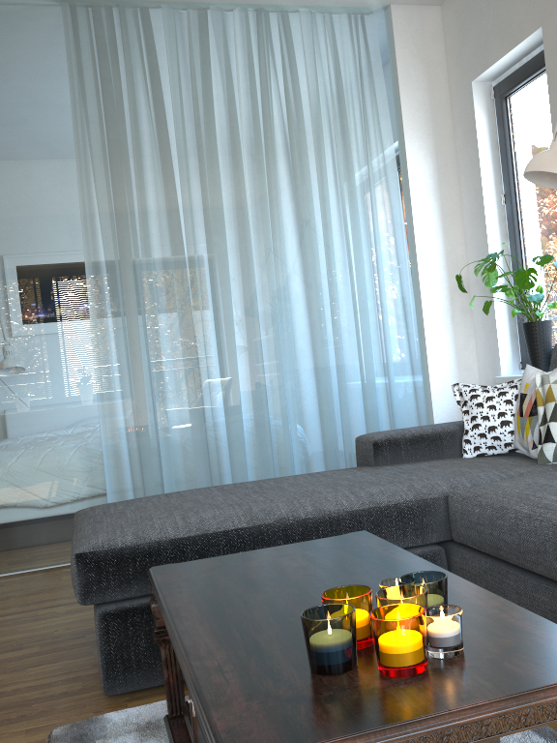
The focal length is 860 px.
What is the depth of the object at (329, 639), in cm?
122.8
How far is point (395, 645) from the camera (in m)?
1.152
